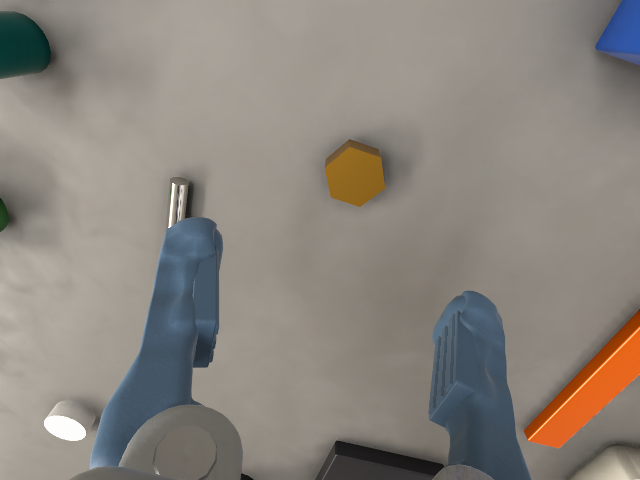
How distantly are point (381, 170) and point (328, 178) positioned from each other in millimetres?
26

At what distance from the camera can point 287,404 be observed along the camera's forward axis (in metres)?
0.30

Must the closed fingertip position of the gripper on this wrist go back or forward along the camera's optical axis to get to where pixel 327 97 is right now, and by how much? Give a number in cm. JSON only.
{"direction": "forward", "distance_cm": 5.8}

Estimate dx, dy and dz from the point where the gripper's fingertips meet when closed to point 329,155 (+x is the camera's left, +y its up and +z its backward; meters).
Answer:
(0.000, 0.058, -0.072)

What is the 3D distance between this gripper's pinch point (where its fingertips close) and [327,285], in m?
0.12

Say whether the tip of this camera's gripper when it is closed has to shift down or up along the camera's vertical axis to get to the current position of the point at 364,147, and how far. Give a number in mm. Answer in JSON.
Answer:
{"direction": "up", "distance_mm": 59}

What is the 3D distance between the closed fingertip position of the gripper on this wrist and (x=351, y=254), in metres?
0.10

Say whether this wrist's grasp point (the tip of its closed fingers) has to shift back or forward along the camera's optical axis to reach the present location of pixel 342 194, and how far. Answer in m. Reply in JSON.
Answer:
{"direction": "forward", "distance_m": 0.068}

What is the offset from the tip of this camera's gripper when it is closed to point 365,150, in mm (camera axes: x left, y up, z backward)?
(-17, 57, -59)

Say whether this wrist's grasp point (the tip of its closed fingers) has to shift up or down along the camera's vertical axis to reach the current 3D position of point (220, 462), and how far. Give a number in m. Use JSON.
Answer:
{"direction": "down", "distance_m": 0.021}

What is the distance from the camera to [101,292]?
250 millimetres

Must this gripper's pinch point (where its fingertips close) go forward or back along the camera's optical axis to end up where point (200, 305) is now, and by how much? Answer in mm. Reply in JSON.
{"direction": "back", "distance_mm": 36}

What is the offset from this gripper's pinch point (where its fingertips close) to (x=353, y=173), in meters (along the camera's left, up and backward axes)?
(-0.012, 0.046, -0.062)

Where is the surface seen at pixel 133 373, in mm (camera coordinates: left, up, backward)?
(34, -24, -68)

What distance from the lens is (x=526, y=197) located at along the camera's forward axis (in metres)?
0.20

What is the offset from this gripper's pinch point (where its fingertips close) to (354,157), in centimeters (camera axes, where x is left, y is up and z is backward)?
(-1.2, 5.3, -5.8)

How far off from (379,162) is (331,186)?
0.087 ft

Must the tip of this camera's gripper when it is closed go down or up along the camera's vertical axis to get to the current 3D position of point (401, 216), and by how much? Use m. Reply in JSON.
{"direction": "up", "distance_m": 0.027}

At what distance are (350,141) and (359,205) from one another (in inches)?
1.28

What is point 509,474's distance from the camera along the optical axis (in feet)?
0.24
